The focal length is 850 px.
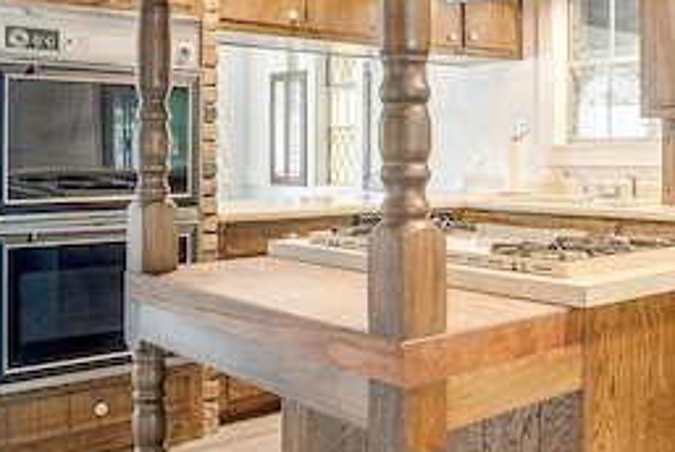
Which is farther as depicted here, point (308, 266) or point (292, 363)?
point (308, 266)

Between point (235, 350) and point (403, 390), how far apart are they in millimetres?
556

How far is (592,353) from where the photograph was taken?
5.24ft

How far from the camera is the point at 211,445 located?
3559 mm

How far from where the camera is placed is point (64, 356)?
3.31 metres

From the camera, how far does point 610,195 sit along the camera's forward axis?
4.20 meters

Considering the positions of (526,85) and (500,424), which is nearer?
(500,424)

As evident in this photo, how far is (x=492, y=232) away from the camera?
2.41 metres

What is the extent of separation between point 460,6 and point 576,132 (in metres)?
0.94

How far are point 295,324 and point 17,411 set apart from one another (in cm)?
202

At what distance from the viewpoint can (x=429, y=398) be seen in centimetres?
137

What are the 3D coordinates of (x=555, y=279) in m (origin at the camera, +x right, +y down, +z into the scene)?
(0.42, 0.10, 1.60)

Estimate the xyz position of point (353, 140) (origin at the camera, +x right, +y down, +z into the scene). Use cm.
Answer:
(14, -62, 608)

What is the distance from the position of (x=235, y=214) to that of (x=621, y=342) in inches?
90.7

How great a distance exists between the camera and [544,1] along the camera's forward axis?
15.2ft

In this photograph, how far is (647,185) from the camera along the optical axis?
4152 millimetres

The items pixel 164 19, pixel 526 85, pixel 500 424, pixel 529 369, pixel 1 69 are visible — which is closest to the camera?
pixel 529 369

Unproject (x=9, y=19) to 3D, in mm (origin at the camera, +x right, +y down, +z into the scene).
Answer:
(-1108, -721, 3094)

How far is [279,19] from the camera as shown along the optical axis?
392 centimetres

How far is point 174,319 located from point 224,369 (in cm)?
24

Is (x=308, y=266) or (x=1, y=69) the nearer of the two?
(x=308, y=266)

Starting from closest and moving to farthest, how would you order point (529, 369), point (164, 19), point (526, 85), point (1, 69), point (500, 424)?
point (529, 369)
point (500, 424)
point (164, 19)
point (1, 69)
point (526, 85)

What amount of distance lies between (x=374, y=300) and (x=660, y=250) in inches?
33.7
